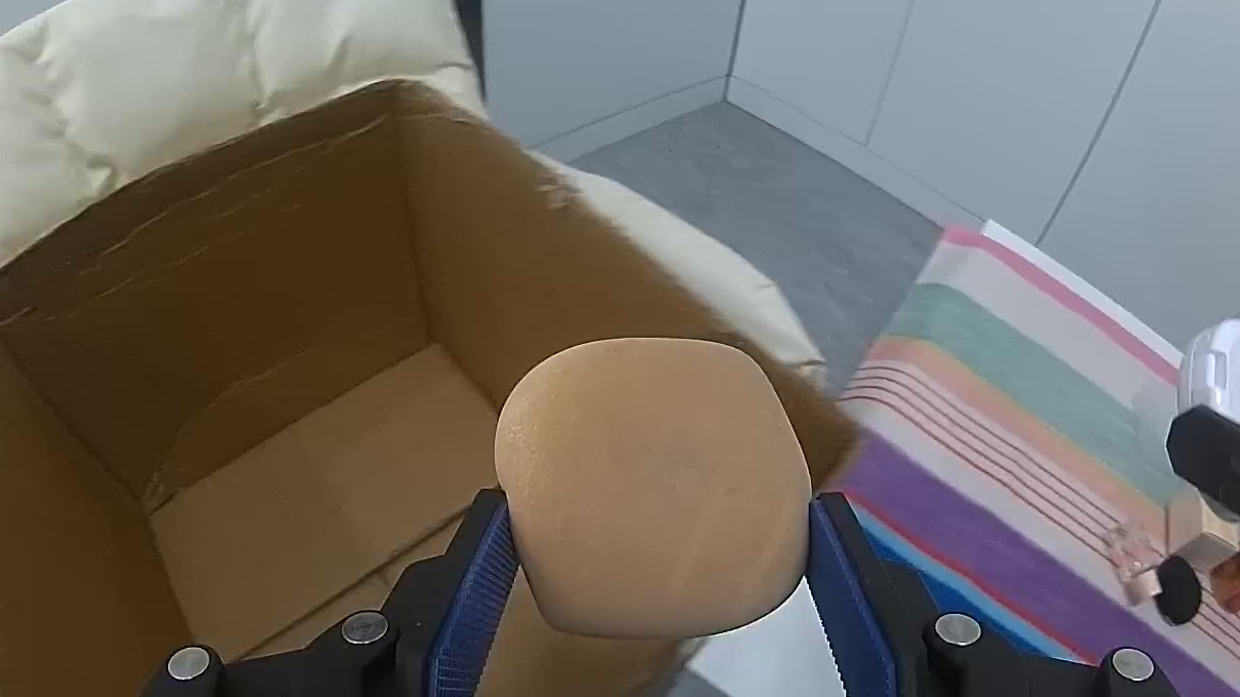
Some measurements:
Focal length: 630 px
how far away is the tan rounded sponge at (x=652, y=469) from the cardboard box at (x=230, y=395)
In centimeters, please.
roughly 35.7 centimeters

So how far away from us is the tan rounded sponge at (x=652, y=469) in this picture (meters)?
The camera is 0.116 meters from the tan rounded sponge at (x=652, y=469).

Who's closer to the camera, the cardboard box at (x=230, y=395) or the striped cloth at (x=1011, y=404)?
The closer one is the cardboard box.

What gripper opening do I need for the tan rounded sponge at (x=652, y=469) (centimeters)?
It's about 6.0 centimeters across.

